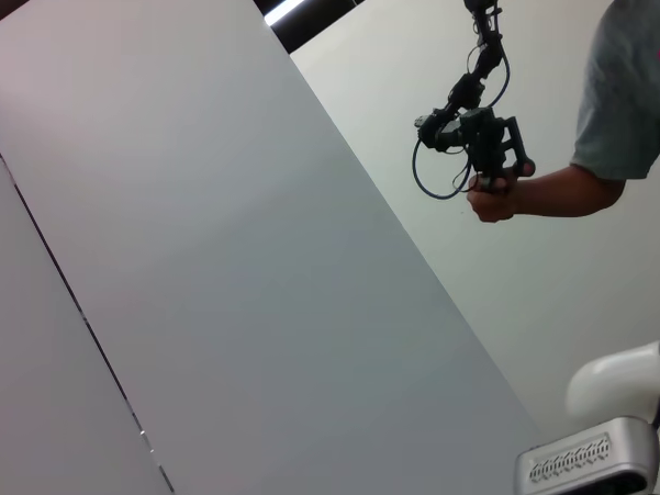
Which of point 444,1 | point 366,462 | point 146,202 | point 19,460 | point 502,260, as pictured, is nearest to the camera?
point 19,460

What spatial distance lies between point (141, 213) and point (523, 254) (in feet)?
5.273

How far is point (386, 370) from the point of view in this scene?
81.4 centimetres

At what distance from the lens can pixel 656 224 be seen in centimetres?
216.3

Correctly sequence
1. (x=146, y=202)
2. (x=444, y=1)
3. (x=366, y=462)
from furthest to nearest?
(x=444, y=1) → (x=146, y=202) → (x=366, y=462)

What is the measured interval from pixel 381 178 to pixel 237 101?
5.137ft

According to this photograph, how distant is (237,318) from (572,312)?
63.47 inches

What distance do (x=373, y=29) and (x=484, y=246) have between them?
0.974 metres

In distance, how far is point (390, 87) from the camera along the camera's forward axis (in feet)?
8.252

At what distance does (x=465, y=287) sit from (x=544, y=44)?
907 mm

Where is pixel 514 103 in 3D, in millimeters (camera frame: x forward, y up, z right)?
(2388, 509, 652)

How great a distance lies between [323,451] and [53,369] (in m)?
0.346

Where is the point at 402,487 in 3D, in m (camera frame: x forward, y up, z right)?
(0.791, -0.283, 0.085)

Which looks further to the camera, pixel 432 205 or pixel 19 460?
pixel 432 205

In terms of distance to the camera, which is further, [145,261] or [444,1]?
[444,1]

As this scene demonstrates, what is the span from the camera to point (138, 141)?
92.8 centimetres

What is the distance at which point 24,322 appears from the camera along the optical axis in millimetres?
829

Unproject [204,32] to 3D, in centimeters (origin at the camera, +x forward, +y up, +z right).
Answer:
(92.9, 29.7, -17.3)

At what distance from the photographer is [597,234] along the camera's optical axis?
2.197m

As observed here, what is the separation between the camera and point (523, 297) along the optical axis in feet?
7.307

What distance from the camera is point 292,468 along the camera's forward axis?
2.704 feet

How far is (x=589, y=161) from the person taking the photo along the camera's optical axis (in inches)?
36.73

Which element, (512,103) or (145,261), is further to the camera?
(512,103)
